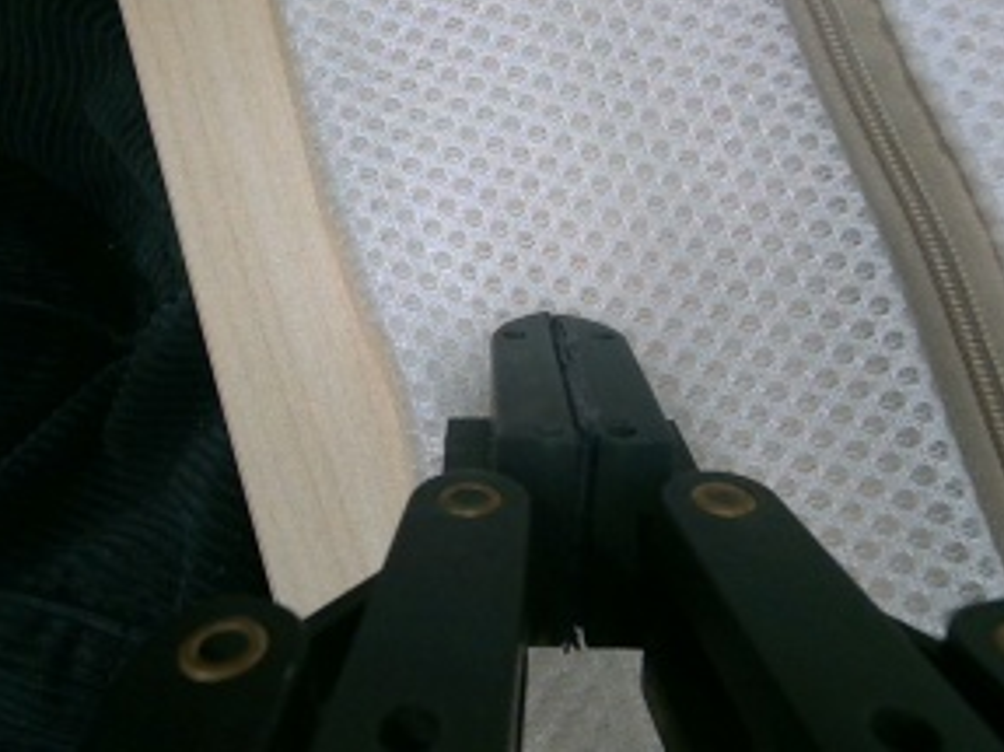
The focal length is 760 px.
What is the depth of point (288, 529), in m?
0.12
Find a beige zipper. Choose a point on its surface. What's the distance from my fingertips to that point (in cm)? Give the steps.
Where the fingertips would meet: at (545, 376), depth ≈ 11.2 cm
Beige zipper: at (935, 264), depth ≈ 10.6 cm
Ahead = object depth − fingertip depth = 10.6 − 11.2 = -0.6 cm
Right of the fingertips ≈ 5.4 cm
Down from the fingertips ≈ -1.6 cm
Distance = √(ahead² + right² + down²) = √((-0.6)² + 5.4² + (-1.6)²) = 5.7 cm
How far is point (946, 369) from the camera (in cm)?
10.4
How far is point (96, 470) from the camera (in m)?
0.15
